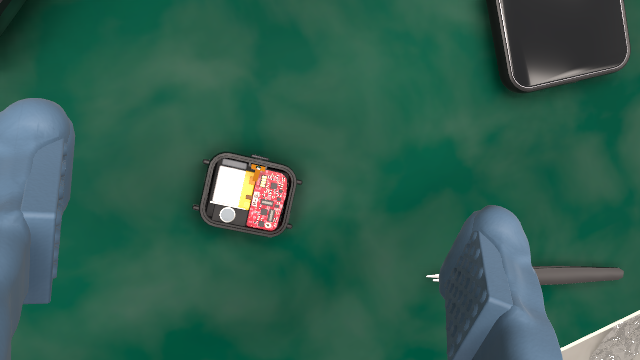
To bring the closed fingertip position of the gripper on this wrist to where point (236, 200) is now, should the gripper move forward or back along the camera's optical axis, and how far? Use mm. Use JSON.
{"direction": "forward", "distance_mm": 110}

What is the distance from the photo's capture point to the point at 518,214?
0.285 meters

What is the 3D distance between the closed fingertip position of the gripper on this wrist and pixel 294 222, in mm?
126

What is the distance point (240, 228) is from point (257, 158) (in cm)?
3.5

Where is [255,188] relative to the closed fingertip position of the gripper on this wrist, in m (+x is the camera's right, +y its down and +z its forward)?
(-0.020, -0.002, 0.112)

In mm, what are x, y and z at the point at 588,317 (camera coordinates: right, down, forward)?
(157, 80, 298)

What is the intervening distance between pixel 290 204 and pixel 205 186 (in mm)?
41

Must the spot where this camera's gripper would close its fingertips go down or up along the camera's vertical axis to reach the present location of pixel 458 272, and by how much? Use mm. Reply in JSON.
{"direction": "down", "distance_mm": 18}

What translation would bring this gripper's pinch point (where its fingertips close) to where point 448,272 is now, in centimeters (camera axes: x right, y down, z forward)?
(4.7, 2.0, 0.5)

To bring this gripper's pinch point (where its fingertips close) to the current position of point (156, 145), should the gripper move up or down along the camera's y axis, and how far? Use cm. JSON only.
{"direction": "up", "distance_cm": 2.2}

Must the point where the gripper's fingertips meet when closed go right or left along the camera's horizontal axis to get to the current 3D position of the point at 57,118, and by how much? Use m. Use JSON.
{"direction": "left", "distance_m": 0.045}

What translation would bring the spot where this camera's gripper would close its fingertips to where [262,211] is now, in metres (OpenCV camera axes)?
(-0.017, 0.010, 0.113)

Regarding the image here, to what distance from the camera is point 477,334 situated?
0.363 ft

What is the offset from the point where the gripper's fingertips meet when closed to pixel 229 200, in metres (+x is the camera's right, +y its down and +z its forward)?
(-0.032, 0.004, 0.109)

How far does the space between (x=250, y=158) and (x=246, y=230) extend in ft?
0.113

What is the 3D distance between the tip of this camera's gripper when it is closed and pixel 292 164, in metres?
0.123

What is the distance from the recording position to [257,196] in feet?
0.813

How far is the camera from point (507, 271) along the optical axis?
0.118m

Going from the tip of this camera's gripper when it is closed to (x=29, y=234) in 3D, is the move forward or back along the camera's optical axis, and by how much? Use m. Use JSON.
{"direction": "back", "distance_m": 0.047}

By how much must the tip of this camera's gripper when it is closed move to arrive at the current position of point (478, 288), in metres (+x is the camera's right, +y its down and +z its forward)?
(0.047, 0.018, -0.022)
